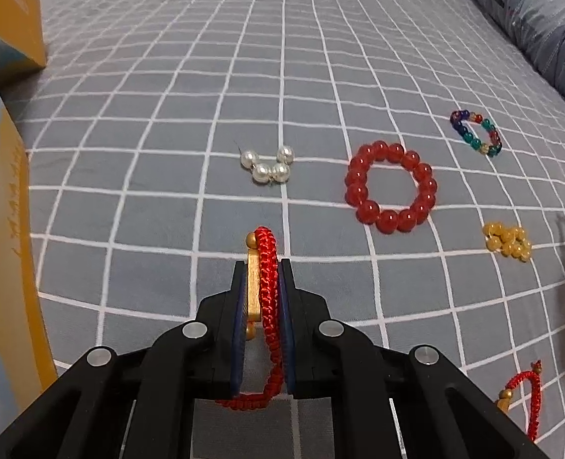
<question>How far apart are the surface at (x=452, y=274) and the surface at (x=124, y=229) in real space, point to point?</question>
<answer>I get 201 millimeters.</answer>
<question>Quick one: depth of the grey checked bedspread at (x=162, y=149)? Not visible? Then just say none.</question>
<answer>196 millimeters from the camera.</answer>
